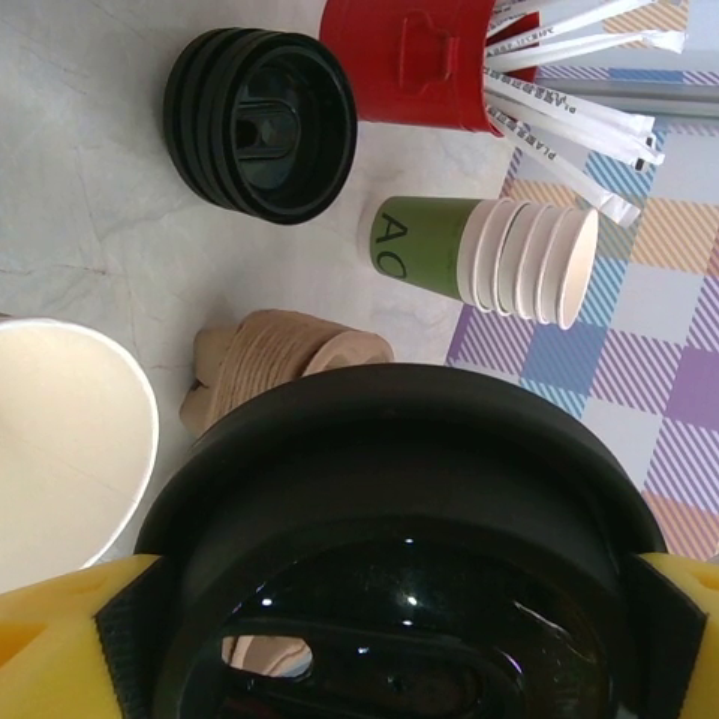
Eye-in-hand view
If a robot misplaced the black lid at (259, 104) onto the green cup at (417, 235)'s location, which direction in the image fixes it, left or right?
left

If this photo were converted to a disparity image with closer points shown lighter, which would be darker, the green cup at (417, 235) or the black lid at (259, 104)?
the green cup

A vertical partition drawn in the image halfway between the black lid at (259, 104) and the green cup at (417, 235) splits the picture in two. Which part holds the green cup at (417, 235): right or left?
right

Which of the green cup at (417, 235) or the black lid at (259, 104) could a straight wire from the camera reach using the shorter length?
the black lid

